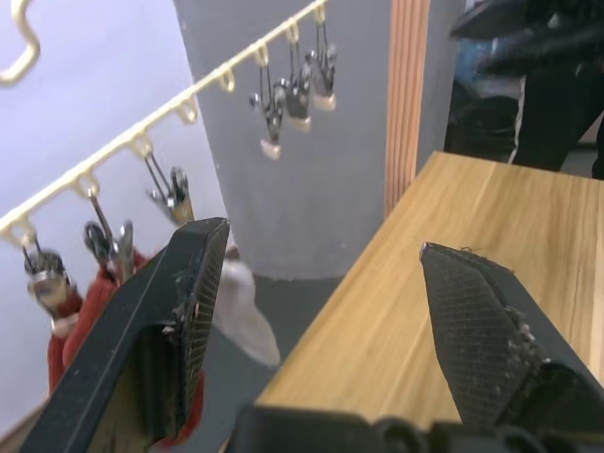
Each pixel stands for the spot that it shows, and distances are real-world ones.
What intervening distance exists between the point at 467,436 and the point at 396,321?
347 mm

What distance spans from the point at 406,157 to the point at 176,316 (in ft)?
1.749

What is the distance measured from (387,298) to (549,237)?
0.215 m

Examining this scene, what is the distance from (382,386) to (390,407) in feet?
0.063

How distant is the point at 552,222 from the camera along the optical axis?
0.474m

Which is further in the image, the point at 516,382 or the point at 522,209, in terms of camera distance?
the point at 522,209

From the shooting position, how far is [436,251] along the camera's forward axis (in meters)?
0.102

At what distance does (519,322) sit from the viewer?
68mm

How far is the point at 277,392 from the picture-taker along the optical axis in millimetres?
341

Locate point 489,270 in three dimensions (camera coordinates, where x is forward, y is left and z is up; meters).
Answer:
(0.080, -0.038, -0.009)

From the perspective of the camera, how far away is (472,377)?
0.256 ft

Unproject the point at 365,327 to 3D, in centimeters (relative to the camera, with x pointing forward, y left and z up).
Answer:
(38.5, -6.2, -9.9)

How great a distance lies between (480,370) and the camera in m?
0.076

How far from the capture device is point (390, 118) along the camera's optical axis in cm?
54.3

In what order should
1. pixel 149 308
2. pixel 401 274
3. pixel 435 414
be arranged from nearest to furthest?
pixel 149 308
pixel 435 414
pixel 401 274

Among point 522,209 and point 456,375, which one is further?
point 522,209

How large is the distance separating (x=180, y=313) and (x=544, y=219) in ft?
1.708

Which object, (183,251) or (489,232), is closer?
(183,251)

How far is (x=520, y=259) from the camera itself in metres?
0.436

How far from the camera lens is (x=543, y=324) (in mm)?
68

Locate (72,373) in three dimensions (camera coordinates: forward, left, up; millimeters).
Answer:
(60, 35, -23)

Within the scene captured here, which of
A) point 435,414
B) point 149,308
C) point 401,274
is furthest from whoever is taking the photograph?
point 401,274
